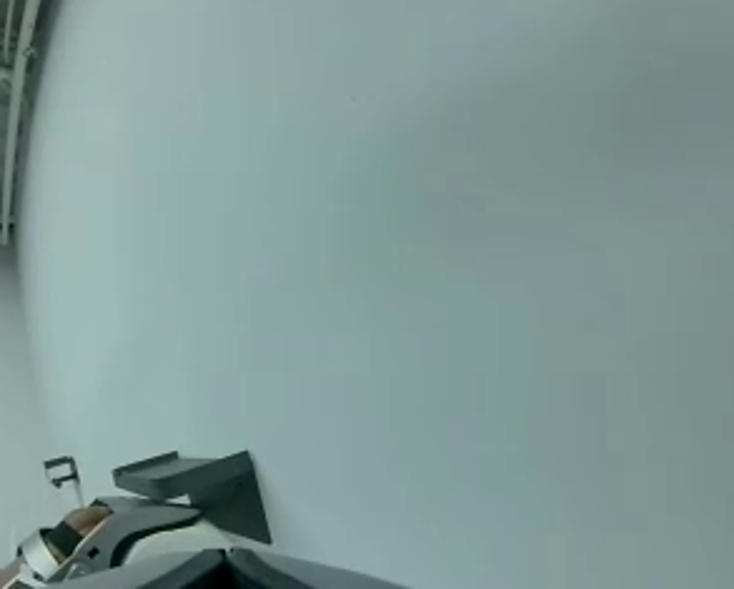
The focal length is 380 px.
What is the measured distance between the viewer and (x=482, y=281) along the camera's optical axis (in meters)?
0.195

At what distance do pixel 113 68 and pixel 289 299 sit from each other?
53.8 centimetres

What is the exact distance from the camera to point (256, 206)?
0.293 metres

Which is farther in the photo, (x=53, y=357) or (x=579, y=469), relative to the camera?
(x=53, y=357)

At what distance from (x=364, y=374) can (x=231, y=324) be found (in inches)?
5.72

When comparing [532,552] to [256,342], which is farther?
[256,342]

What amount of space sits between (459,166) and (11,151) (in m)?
1.936

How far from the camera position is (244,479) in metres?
0.305

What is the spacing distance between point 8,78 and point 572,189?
173.7 centimetres

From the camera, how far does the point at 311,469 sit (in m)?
0.265

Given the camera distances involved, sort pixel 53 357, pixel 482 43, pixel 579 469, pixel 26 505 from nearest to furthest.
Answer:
pixel 579 469 → pixel 482 43 → pixel 53 357 → pixel 26 505

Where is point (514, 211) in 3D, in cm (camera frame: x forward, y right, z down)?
(18.5, 7.0, -3.9)

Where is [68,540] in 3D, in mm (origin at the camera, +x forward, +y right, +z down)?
(194, -226, 192)

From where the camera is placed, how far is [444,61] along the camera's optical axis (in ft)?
0.655

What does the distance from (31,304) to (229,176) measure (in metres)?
1.752

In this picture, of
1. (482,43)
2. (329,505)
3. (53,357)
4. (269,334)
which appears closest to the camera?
(482,43)

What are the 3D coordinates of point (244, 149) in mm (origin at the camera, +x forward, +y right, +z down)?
(299, -94, -123)

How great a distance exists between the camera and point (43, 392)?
127.6 cm

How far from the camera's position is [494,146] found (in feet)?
0.619

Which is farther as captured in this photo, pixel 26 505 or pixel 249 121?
pixel 26 505

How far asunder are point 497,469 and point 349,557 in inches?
5.50

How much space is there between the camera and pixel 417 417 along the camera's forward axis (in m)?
0.215

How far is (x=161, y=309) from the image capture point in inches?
15.93
